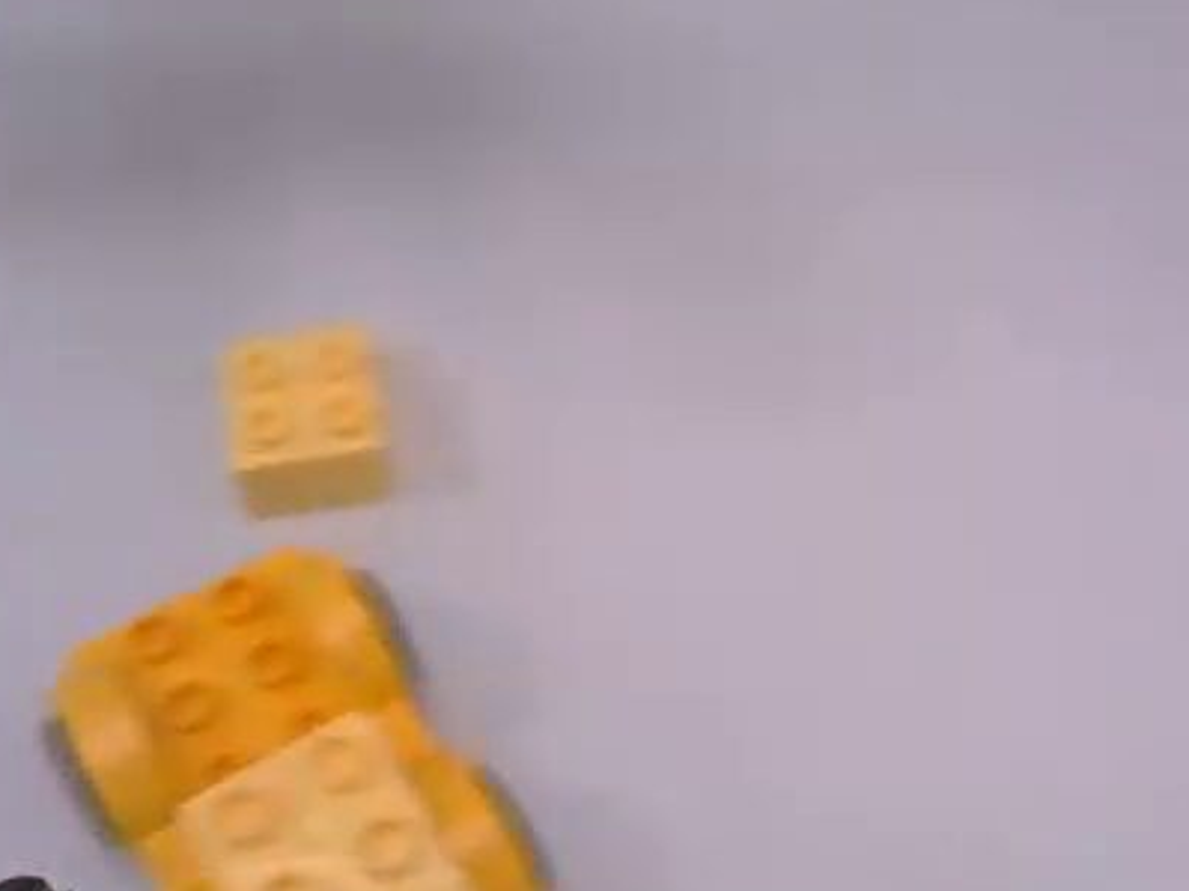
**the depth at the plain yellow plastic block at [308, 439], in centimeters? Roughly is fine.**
25 centimeters

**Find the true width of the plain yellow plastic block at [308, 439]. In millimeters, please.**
32 millimeters

